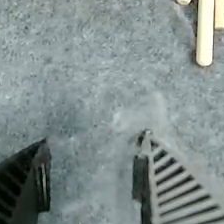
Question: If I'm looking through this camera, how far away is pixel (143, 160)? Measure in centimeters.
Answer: About 11.6 cm

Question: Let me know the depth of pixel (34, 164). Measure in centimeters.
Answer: About 12.4 cm

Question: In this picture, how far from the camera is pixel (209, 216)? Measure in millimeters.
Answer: About 94 mm

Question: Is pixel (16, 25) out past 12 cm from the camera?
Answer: Yes

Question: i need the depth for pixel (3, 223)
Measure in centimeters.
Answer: About 10.1 cm

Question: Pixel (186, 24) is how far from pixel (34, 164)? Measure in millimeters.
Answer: About 86 mm

